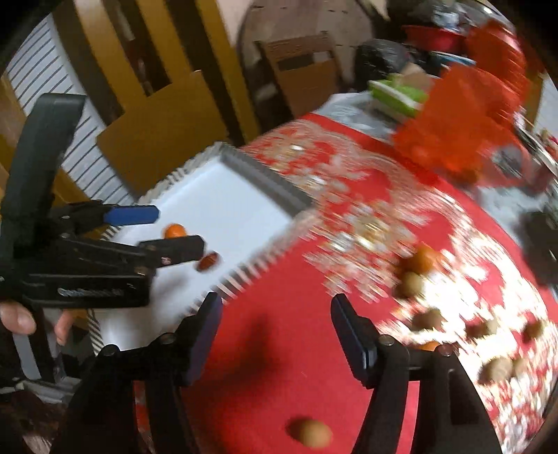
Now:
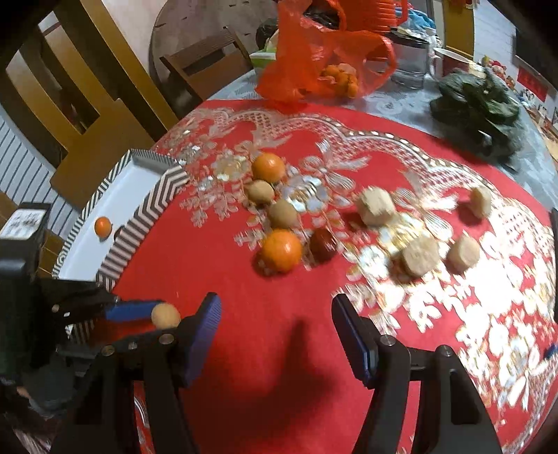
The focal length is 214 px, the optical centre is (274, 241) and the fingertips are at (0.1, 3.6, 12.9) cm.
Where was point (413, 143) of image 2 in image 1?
[514, 260]
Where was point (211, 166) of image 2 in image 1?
[345, 219]
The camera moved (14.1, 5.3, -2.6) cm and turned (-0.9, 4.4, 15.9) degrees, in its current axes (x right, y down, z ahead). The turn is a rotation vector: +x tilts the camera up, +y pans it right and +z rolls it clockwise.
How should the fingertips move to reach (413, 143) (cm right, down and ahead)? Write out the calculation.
In image 1: (514, 260)
Lens distortion: too large to triangulate
Depth: about 20.0 cm
Right of the camera: about 16.8 cm
Down from the camera: about -11.8 cm
Offset = (right, down, depth) - fingertips = (16.8, -11.8, 20.0) - (0.1, 3.6, 12.9) = (16.7, -15.4, 7.1) cm
Is that point where the fingertips would close? no
